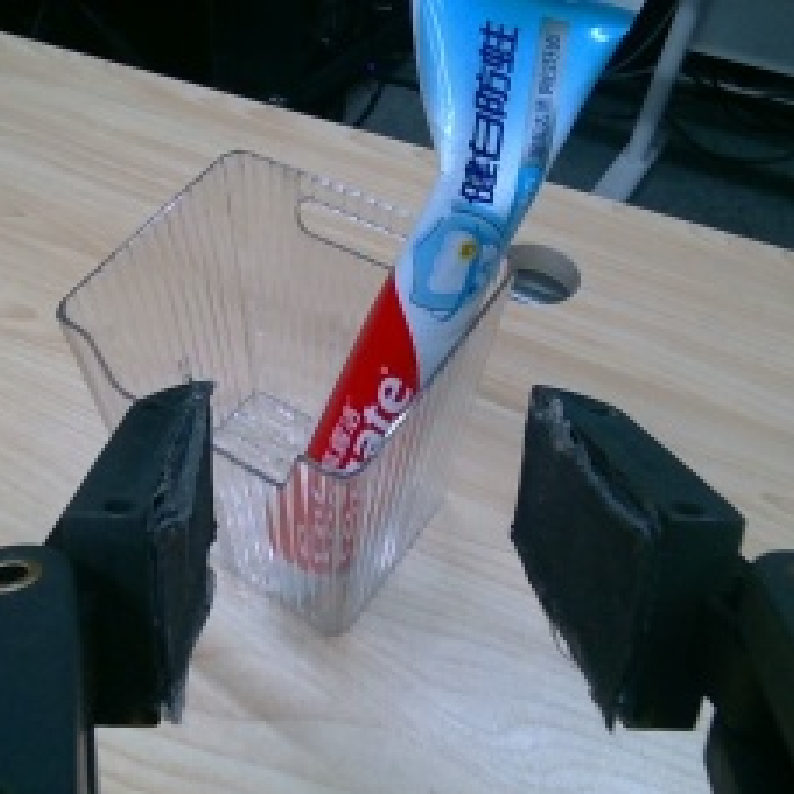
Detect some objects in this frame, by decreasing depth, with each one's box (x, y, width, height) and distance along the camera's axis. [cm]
1. clear plastic container: [59, 154, 452, 479], 29.5 cm
2. toothpaste tube: [273, 0, 364, 570], 17.9 cm

